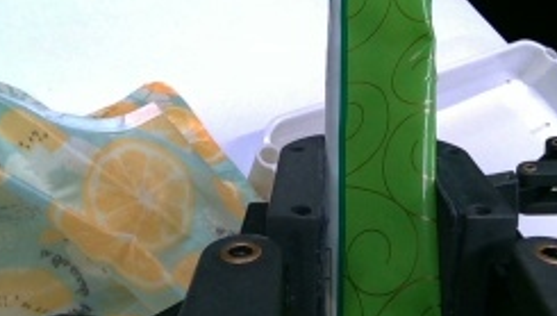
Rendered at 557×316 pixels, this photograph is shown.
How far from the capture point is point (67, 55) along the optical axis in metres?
0.342

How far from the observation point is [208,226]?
0.231 m

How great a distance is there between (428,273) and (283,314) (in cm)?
2.8

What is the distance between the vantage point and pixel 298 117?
1.025ft

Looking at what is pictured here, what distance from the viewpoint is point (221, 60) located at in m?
0.375

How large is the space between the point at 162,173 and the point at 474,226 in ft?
0.563

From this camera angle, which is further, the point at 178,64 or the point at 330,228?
the point at 178,64

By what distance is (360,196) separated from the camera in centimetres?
8.4

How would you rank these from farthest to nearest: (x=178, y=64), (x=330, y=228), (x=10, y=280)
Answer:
(x=178, y=64), (x=10, y=280), (x=330, y=228)

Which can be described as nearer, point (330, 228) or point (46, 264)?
point (330, 228)

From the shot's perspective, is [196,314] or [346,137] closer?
[196,314]

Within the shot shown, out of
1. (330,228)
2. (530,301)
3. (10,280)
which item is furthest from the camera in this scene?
(10,280)

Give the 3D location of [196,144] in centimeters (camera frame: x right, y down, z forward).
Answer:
(-4.8, -0.8, 30.6)

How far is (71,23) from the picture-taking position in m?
0.359

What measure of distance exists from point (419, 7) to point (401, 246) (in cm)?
4.3

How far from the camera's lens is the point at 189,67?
1.192ft

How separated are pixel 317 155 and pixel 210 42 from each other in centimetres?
29.6

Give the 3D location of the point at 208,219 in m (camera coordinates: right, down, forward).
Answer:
(-0.032, 0.028, 0.232)

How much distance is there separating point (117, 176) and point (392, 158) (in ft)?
0.510

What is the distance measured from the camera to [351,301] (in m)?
0.082

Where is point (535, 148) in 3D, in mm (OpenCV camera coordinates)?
(226, -9, 412)

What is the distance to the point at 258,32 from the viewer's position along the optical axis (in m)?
0.402
